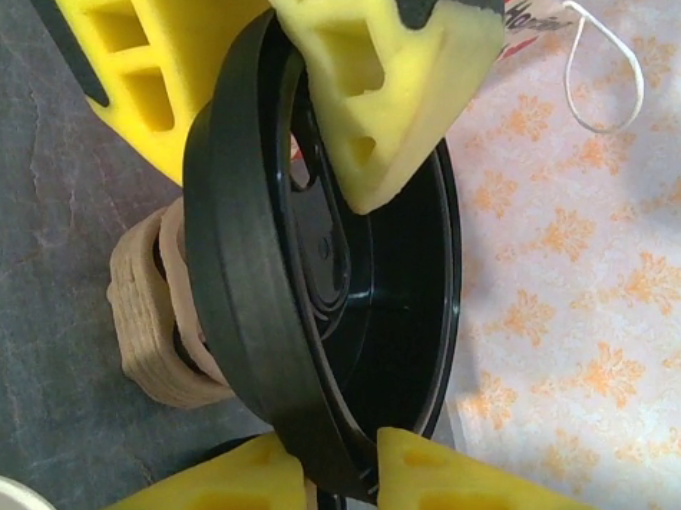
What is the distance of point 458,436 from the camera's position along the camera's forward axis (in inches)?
23.10

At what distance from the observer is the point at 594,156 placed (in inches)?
22.20

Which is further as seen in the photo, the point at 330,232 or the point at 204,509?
the point at 330,232

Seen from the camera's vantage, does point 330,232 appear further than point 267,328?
Yes

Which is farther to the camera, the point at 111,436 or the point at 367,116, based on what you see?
the point at 111,436

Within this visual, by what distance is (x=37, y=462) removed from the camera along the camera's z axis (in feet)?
0.90

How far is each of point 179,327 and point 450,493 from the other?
0.676 ft

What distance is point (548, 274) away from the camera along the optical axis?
0.57 m

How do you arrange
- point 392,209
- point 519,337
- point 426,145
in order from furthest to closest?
1. point 519,337
2. point 392,209
3. point 426,145

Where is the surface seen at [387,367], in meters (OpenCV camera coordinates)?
(0.011, 0.027, 0.134)

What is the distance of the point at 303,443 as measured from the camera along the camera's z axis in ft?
0.26

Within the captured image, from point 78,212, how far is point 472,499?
0.32m

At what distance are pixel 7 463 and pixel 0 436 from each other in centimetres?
1.3

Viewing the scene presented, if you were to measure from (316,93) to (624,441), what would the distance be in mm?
531

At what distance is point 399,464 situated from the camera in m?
0.08

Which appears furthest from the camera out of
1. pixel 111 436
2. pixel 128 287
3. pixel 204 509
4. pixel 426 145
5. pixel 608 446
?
pixel 608 446

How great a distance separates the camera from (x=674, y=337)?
0.49 m

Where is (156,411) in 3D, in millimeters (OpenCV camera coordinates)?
(-107, 92, 330)

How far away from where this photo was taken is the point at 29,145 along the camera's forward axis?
324 mm

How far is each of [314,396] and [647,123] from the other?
572mm

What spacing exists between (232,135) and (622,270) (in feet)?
1.77

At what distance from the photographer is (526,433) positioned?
560 millimetres

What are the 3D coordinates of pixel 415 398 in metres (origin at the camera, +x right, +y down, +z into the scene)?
(0.017, 0.032, 0.126)
